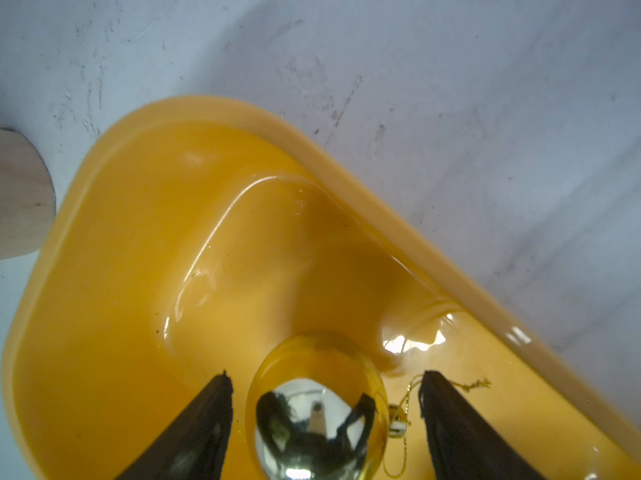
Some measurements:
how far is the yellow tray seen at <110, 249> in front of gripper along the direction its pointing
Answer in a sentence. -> Moving straight along its axis, the tool tip reaches the level of the yellow tray seen at <110, 249> after 1.0 inches.
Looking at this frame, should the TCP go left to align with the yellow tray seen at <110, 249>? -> Yes
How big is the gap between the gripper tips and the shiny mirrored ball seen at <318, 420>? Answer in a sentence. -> The straight-line distance between the gripper tips and the shiny mirrored ball seen at <318, 420> is 0.6 inches.
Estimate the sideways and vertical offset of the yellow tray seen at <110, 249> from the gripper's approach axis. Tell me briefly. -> Move 3.2 inches to the left and 1.5 inches up.
